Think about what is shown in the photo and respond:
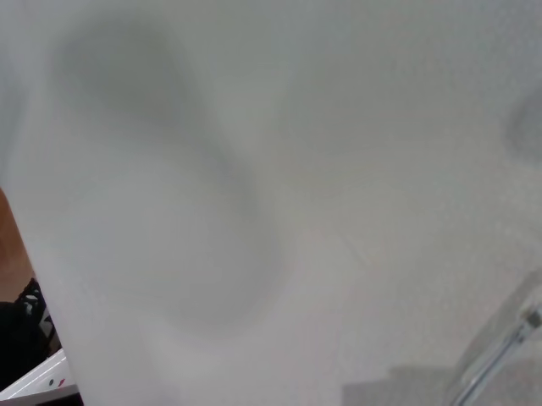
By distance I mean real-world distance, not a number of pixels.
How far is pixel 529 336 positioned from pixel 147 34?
22.4 centimetres

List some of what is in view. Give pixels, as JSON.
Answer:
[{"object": "glasses", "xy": [500, 355]}]

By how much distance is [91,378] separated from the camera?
247 mm

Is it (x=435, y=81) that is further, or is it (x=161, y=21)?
(x=161, y=21)

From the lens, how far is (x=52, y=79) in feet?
0.915

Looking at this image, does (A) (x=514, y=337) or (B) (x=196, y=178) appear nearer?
(A) (x=514, y=337)

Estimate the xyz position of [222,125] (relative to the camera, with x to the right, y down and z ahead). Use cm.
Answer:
(-2.6, -3.8, 24.5)

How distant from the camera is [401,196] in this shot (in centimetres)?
21.3

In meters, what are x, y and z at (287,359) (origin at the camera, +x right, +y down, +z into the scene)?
(0.005, 0.066, 0.220)

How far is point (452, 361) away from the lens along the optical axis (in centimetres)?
20.3

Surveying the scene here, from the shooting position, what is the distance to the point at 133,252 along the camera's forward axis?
24.9 cm

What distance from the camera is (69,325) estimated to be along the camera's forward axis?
25.7 cm

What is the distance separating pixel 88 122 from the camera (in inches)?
10.56

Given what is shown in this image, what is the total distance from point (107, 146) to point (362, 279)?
0.144 meters

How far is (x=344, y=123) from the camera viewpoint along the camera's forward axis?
0.225 meters

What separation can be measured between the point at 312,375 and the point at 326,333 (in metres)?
0.018

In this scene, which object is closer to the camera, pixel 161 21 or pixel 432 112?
pixel 432 112
